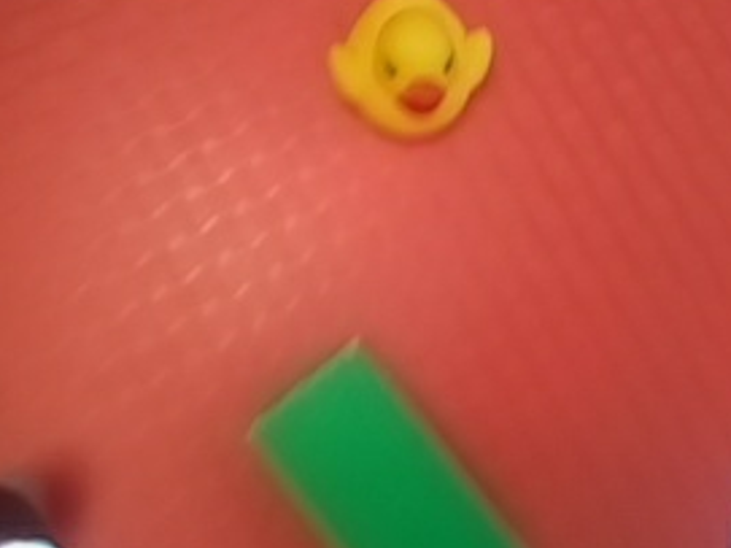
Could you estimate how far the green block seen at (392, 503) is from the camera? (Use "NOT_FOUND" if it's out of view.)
19.7 centimetres

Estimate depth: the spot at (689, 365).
21.0 centimetres

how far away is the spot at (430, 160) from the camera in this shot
20.8 centimetres

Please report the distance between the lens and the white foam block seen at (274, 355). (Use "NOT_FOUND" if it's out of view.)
NOT_FOUND

